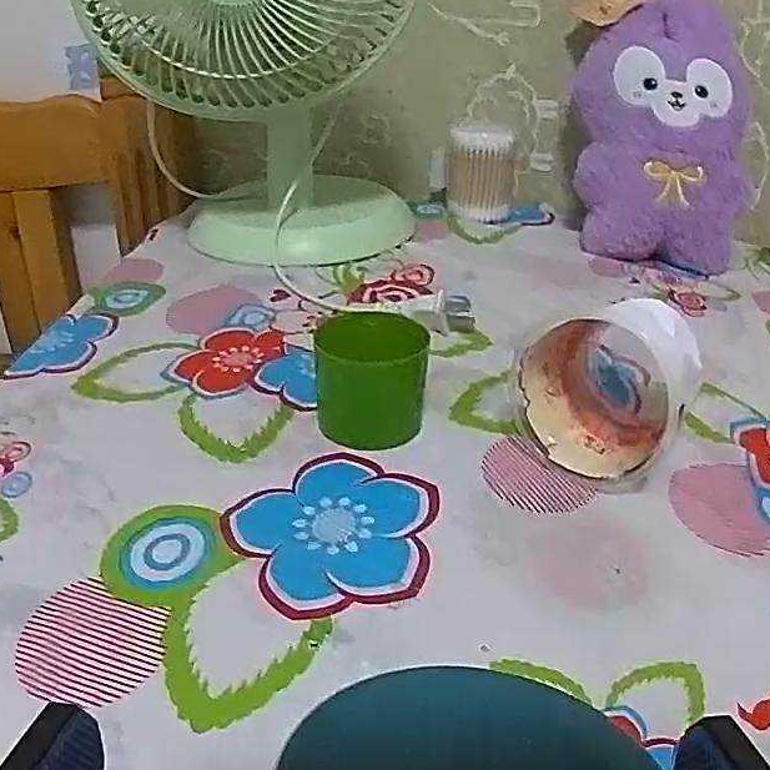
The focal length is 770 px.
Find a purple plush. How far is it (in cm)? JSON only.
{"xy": [663, 141], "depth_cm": 48.0}
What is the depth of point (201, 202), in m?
0.62
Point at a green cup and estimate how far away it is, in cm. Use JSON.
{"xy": [368, 381], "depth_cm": 32.3}
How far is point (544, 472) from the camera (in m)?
0.33
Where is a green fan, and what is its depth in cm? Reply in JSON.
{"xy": [250, 29], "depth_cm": 37.6}
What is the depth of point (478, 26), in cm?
53.6
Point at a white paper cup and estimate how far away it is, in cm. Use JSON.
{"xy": [608, 408], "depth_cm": 36.7}
